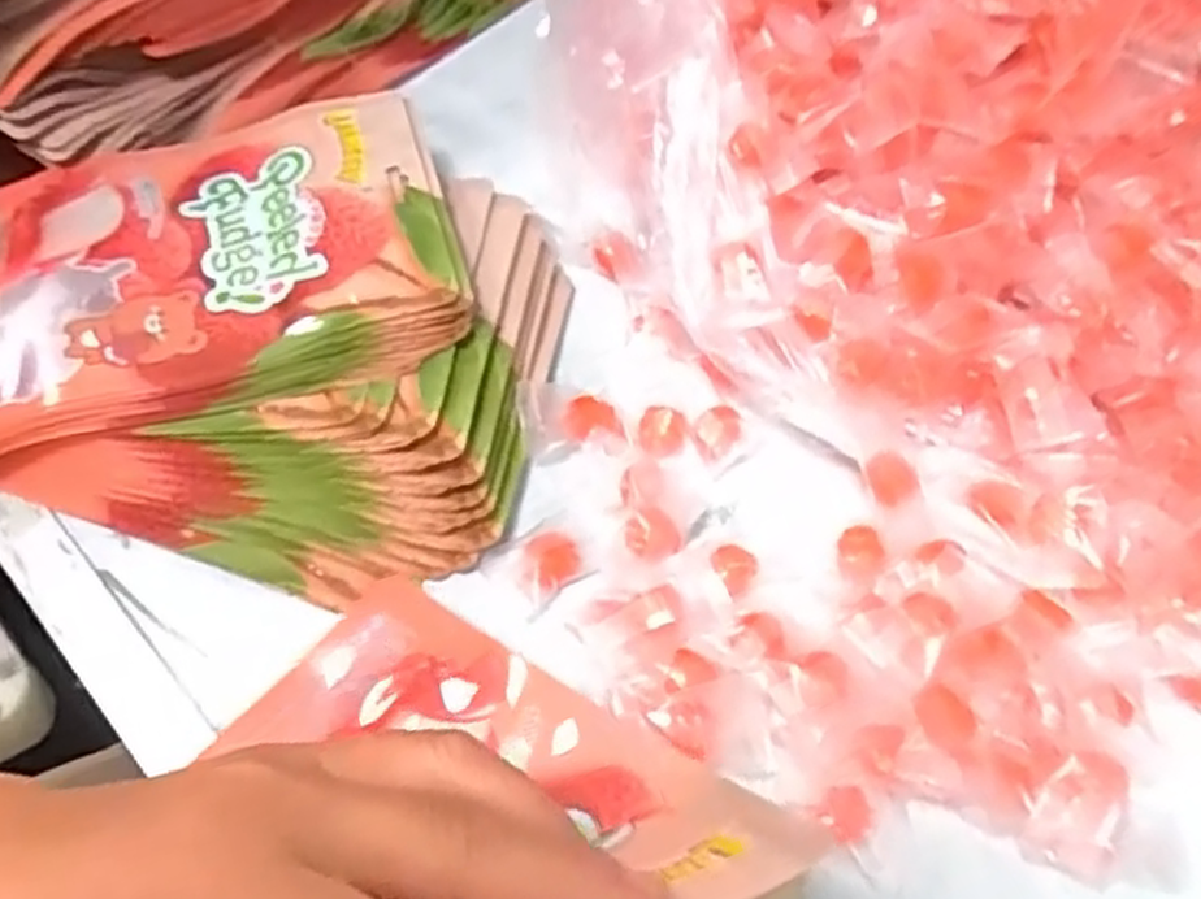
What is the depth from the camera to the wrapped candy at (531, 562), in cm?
39.6
